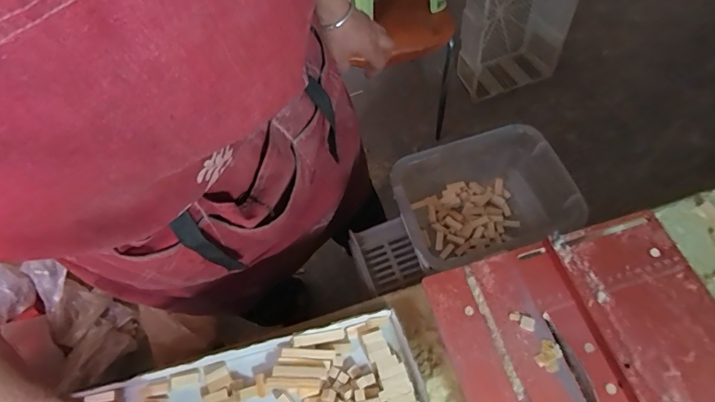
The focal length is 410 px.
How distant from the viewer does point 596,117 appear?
4.726 ft

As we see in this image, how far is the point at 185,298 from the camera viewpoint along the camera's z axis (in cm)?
55.4

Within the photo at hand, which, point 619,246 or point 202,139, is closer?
point 202,139

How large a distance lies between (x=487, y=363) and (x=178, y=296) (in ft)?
1.292

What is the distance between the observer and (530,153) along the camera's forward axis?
622 millimetres

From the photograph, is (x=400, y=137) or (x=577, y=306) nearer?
(x=577, y=306)

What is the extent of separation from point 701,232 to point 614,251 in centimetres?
24.4

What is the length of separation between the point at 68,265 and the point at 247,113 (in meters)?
0.319

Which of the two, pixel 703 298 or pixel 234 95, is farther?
pixel 703 298

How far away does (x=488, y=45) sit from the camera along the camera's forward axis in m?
1.536

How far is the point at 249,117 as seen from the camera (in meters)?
0.250

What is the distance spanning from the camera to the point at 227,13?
0.653 feet

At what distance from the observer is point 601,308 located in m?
0.360

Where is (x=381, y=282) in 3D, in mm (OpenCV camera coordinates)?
(38, 130, 654)

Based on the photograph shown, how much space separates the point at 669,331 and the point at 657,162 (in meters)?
1.284

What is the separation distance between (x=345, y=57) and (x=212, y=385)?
435mm

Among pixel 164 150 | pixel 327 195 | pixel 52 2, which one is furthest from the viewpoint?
pixel 327 195

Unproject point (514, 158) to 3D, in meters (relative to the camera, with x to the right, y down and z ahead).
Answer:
(0.263, -0.071, 0.693)

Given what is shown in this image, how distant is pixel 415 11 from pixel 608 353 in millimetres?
1032

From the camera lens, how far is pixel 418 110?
1469 millimetres

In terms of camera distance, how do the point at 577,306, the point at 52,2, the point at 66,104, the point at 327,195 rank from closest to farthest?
the point at 52,2 → the point at 66,104 → the point at 577,306 → the point at 327,195

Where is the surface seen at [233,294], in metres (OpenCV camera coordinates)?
(-0.181, 0.136, 0.602)

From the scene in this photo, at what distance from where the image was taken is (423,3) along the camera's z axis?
1.148 metres
